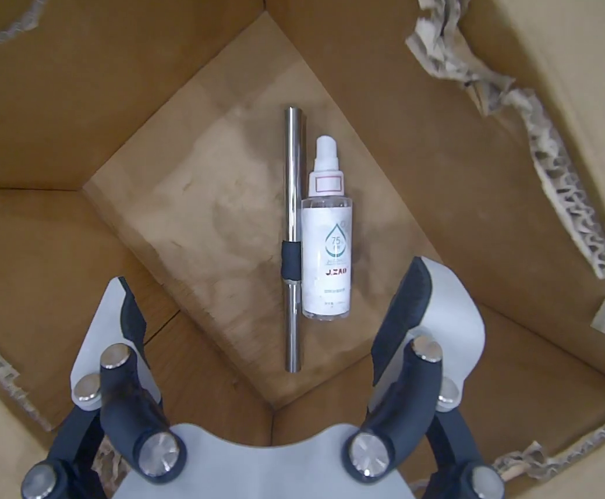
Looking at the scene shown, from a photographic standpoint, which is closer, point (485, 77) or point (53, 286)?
point (485, 77)

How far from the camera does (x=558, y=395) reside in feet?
0.47

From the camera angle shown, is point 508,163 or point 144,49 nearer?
point 508,163

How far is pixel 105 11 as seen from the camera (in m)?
0.12

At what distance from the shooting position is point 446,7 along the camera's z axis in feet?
0.28

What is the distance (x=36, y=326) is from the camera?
0.14m

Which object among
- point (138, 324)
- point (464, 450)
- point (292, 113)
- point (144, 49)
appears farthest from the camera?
point (292, 113)

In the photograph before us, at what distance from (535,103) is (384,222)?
0.532 feet

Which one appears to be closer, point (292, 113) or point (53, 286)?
point (53, 286)

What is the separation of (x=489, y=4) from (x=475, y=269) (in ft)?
0.53

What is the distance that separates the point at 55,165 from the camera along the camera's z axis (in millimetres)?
186

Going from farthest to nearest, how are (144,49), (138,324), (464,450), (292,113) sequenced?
(292,113)
(144,49)
(138,324)
(464,450)

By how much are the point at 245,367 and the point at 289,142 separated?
21.3 cm

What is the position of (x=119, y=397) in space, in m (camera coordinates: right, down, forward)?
(-0.046, 0.038, 0.067)

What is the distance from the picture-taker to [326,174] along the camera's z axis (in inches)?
8.45

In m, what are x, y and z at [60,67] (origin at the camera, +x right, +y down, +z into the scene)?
(-0.125, -0.094, 0.128)

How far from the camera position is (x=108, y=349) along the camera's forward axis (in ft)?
0.26

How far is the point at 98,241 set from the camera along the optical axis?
21.7cm

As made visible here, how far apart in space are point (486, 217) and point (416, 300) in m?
0.08

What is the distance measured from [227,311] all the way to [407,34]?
240 mm

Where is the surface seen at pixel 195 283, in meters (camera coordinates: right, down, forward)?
(-0.100, 0.034, 0.256)

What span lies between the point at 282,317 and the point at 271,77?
20.9 cm

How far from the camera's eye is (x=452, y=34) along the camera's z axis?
88 millimetres
